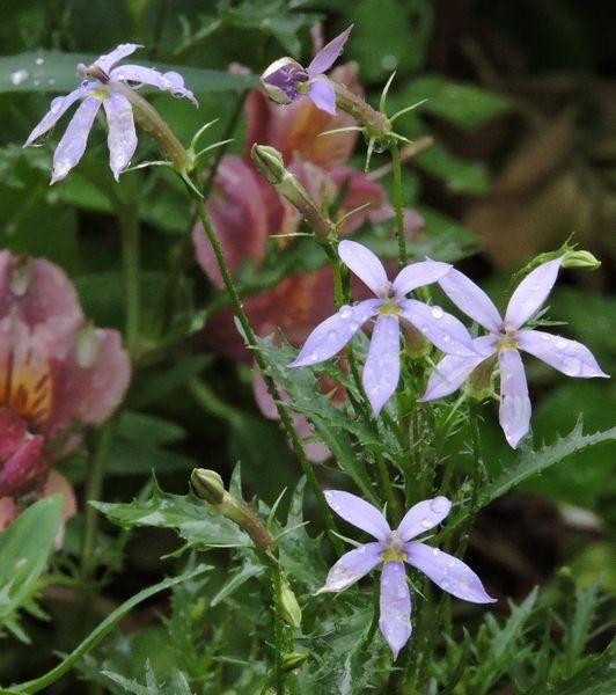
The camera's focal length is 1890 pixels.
(1) what depth is the unopened bud at (x=290, y=606) at
Use cm. Digits only.
Solution: 36.5
(2) The flower bud at (x=284, y=80) is how far from the green stem at (x=266, y=375)? Use cm. Digits only.
Solution: 6.1
(3) In three-dimensional space, how far apart are the serrated green leaf at (x=178, y=519) and the flower petal at (x=395, y=606)? Use cm. Digits only.
Solution: 5.8
(4) From the camera's point of view, is the flower petal at (x=395, y=606) more than 20 cm away? (yes/no)
Solution: yes
(5) depth of the flower bud at (x=284, y=80)
Use cm. Digits only.
Solution: 37.6
(6) is the camera less than 83 cm away from the serrated green leaf at (x=178, y=519)
(yes/no)
Solution: yes
(7) Find the depth of the green stem at (x=266, y=375). Use cm. Digits only.
Solution: 39.1
